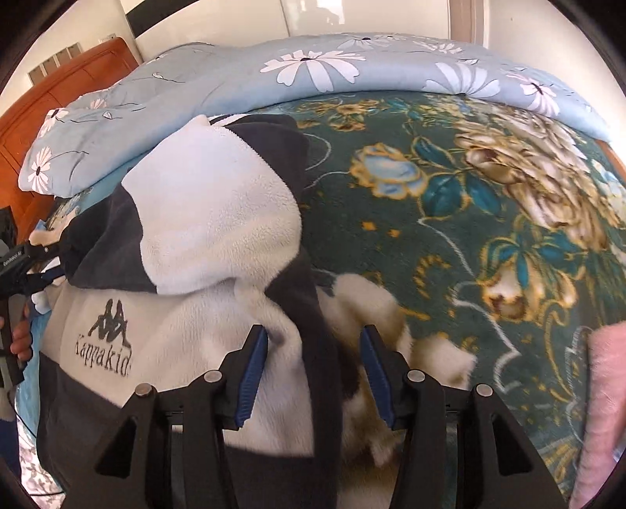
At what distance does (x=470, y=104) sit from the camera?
25.6 cm

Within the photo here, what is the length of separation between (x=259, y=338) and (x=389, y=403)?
0.062m

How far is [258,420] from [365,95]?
410 mm

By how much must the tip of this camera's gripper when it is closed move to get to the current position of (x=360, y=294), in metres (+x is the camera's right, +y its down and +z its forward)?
(0.029, -0.021, 0.015)

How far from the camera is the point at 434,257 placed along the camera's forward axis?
0.145m

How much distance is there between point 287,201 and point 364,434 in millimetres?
135

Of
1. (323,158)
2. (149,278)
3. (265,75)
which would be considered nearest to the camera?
(149,278)

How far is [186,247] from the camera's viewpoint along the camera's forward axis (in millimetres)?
130

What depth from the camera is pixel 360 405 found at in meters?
0.112

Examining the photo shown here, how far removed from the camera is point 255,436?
0.098 metres

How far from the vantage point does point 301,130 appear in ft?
0.861

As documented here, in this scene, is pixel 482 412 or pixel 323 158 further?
pixel 323 158

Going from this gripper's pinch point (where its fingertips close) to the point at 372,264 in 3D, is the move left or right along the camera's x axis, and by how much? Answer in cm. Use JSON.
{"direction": "right", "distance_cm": 3.9}

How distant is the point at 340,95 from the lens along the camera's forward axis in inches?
12.02

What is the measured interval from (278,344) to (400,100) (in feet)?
1.193

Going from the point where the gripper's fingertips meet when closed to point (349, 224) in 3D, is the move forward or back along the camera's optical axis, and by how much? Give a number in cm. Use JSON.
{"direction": "forward", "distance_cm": 4.3}

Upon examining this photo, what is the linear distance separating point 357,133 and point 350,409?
0.858ft

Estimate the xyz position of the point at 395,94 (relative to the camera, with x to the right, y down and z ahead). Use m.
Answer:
(0.133, -0.275, 0.288)

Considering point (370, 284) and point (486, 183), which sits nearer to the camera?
point (370, 284)

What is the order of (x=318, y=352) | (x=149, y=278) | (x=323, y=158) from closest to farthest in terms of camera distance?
(x=318, y=352) → (x=149, y=278) → (x=323, y=158)

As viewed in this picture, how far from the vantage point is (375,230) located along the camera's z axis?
6.52 inches

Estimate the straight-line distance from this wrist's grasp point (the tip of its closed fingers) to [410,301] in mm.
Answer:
61

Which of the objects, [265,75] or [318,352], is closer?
[318,352]

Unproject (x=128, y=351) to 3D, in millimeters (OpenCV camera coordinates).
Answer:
(-145, 65, 142)

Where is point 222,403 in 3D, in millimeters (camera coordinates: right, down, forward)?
(-29, 44, 67)

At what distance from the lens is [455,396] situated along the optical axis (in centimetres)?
6.7

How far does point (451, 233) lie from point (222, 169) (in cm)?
16.2
